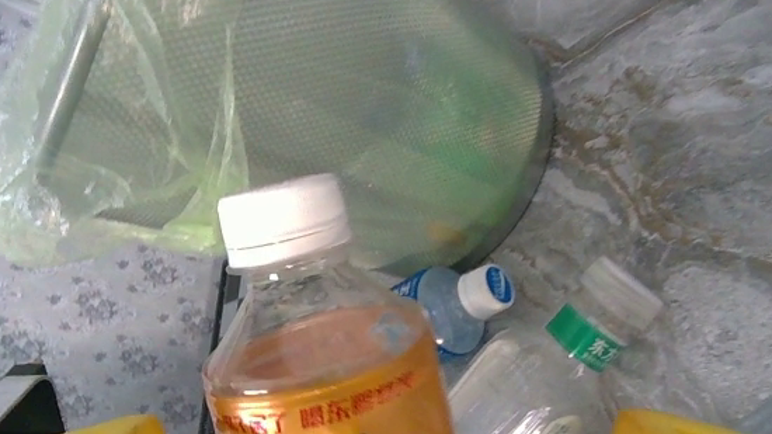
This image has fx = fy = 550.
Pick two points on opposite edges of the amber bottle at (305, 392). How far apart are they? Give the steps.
True size ≈ 5.3 cm
Opposite edges: (212, 414), (436, 363)
Apparent size = √((436 − 212)² + (414 − 363)²) = 230 px
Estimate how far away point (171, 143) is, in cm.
23.3
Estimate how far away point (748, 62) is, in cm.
28.5
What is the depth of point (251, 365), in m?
0.126
